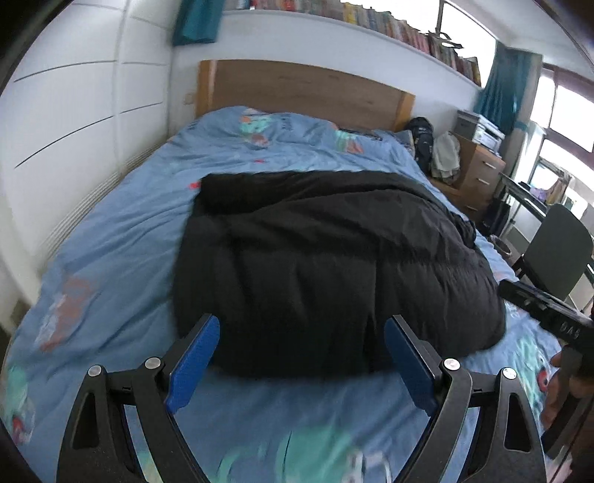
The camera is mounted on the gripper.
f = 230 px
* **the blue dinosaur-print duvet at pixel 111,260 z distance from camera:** 13 inches
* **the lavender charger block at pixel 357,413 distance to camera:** no lavender charger block in this image
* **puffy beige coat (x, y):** not in view
